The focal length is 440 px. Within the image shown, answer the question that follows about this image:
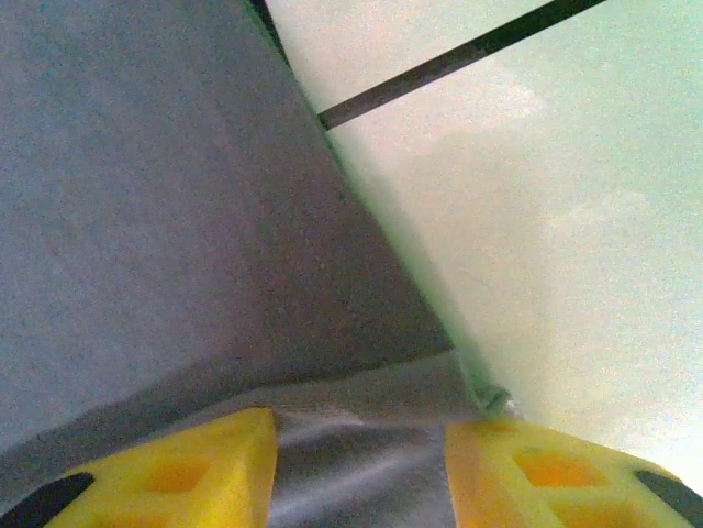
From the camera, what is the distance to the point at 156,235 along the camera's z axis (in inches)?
4.20

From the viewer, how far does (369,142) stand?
9.1 cm

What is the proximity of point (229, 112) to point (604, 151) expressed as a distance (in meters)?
0.08

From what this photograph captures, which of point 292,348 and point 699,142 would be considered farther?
point 292,348

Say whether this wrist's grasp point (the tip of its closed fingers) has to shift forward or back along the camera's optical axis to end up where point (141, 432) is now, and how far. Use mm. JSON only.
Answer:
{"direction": "forward", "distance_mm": 25}

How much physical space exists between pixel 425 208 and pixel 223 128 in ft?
0.16

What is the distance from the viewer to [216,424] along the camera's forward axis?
82 millimetres

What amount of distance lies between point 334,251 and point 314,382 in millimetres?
31

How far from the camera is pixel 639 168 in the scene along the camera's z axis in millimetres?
79

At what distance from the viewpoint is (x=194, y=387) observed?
112 mm

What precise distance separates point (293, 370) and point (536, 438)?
5.5 centimetres

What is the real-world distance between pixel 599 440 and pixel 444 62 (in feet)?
0.27

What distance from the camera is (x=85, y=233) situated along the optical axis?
0.11m

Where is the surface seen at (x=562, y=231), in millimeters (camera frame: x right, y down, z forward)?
(42, -7, 85)

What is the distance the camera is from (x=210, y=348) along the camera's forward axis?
10.9 centimetres

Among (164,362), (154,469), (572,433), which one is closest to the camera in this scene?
(154,469)

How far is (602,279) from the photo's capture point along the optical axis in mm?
84

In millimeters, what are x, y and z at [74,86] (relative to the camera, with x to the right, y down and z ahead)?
(-66, -43, 102)

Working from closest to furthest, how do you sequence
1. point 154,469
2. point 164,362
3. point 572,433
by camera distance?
point 154,469, point 572,433, point 164,362

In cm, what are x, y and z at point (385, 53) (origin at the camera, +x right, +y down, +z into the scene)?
(0.7, -4.3, 8.7)

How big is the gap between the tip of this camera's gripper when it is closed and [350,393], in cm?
0.9

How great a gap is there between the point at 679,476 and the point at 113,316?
13.5 cm

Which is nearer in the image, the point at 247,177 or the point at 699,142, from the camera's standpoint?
the point at 699,142

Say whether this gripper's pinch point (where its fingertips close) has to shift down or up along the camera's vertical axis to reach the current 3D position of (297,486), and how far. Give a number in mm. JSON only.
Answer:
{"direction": "down", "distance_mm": 21}

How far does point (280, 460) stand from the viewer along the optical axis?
11.0 centimetres

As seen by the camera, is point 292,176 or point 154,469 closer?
point 154,469

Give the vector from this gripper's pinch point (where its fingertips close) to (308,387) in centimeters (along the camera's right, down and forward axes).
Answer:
(-1.2, -0.6, 0.9)
